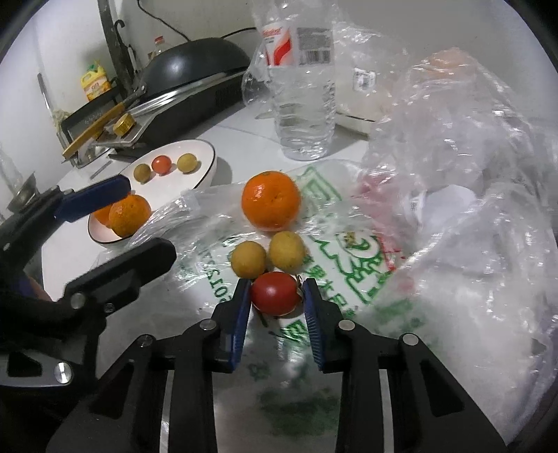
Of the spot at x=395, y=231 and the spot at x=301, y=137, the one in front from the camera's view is the spot at x=395, y=231.
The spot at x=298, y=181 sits 7.1 in from the camera.
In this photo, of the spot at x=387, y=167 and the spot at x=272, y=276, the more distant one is the spot at x=387, y=167.
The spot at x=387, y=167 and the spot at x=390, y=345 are 4.8 in apart.
